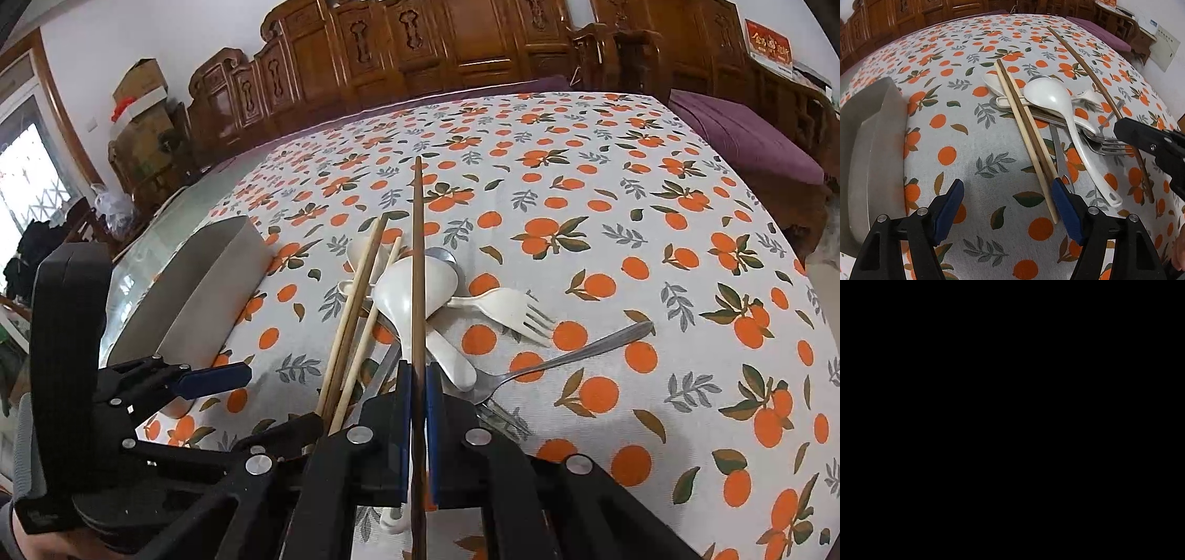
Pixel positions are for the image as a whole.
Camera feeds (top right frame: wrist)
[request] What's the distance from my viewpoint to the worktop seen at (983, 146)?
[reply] 0.150 m.
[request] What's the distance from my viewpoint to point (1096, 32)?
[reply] 0.651 m.
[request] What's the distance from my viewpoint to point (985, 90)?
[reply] 0.192 m.
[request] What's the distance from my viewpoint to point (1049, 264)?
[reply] 0.094 m.
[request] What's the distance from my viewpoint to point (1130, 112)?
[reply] 0.189 m.
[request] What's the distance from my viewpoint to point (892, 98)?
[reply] 0.131 m.
